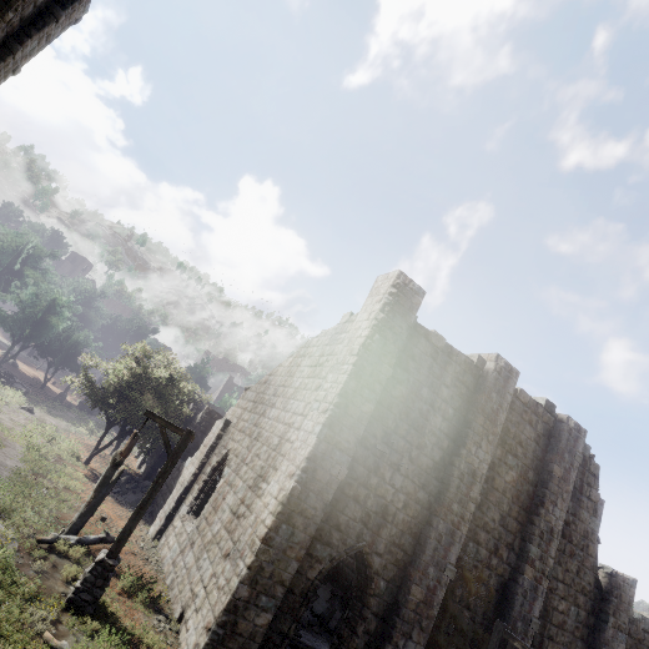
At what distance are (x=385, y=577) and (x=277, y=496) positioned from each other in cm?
436

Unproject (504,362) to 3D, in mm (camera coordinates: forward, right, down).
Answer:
(14908, 6561, 1367)

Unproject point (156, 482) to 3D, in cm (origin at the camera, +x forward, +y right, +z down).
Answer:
(1092, -458, 429)

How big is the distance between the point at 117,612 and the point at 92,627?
1.16 metres

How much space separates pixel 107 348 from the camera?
2481 inches

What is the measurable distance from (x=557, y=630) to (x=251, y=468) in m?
12.5

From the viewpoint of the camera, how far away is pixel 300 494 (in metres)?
11.1

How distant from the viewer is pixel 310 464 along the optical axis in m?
11.3

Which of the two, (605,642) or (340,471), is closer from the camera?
(340,471)

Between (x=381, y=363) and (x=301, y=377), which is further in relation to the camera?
(x=301, y=377)

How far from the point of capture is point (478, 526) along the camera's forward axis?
14.2 meters

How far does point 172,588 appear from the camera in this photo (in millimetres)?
13836

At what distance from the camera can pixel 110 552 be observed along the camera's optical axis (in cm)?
1031

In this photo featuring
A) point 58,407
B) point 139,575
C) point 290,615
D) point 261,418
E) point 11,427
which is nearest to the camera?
point 290,615

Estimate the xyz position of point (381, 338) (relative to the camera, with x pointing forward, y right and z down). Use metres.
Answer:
(12.73, 1.78, 0.44)

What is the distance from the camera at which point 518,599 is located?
14.1 m

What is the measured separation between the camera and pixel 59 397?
37531 mm

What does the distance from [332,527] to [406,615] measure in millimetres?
3413

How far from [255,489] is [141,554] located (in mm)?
6397

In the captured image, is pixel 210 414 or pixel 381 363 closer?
pixel 381 363

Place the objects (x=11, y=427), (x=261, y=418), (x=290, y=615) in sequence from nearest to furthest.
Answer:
(x=290, y=615), (x=261, y=418), (x=11, y=427)

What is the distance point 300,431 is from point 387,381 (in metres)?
3.22

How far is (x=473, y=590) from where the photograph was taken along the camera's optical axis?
45.0ft
